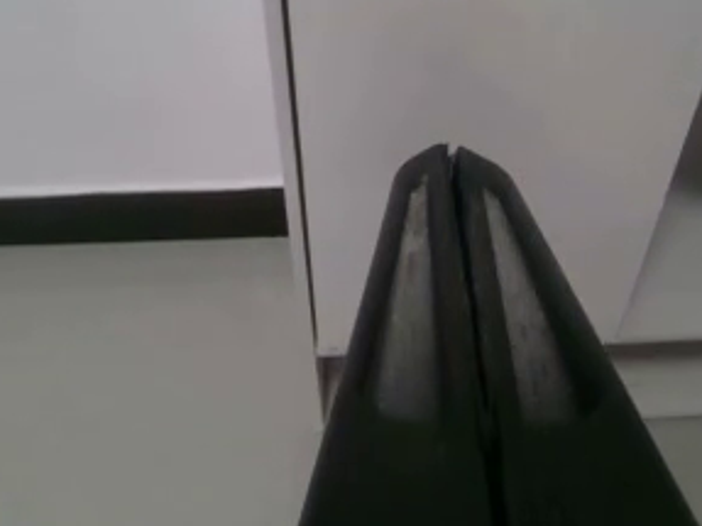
Prompt: Quick one: depth of the point at 260,380 in centimeters?
Response: 84.4

Prompt: Of the two, the point at 77,253 and the point at 517,145, which is closest to the camera?
Response: point at 517,145

Prompt: Based on this photo, what's the distance between the point at 140,13 and the point at 77,253 in centimeters?
Response: 33.0

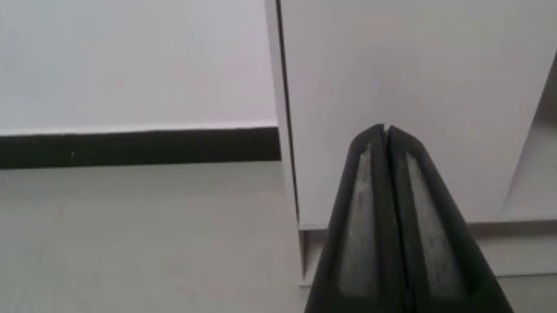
Prompt: Quick one: depth of the floor at 86,312 in centimeters?
Response: 75.5

Prompt: Of the two, the point at 430,8 and the point at 230,37, which is closest to the camera?
Response: point at 430,8

Prompt: Based on this photo, what's the distance between the floor at 86,312 and the point at 230,37 in centimeters?
Response: 45.0

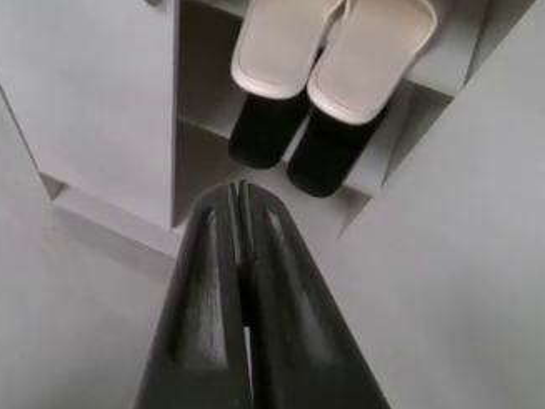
Prompt: Quick one: depth of the point at 125,244 in centimeters?
Response: 105.6

Prompt: Based on this photo, what's the distance between the point at 64,341 and the point at 45,318 in centimeters?
Response: 5.9

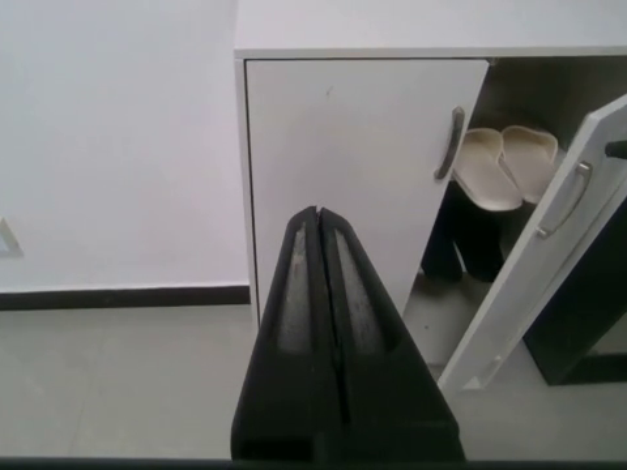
Prompt: Quick one: depth of the point at 28,375 in centimeters?
Response: 98.7

Prompt: Based on this photo, what's the distance between the point at 88,75 and the point at 28,375 in centimeters?
Response: 74.3

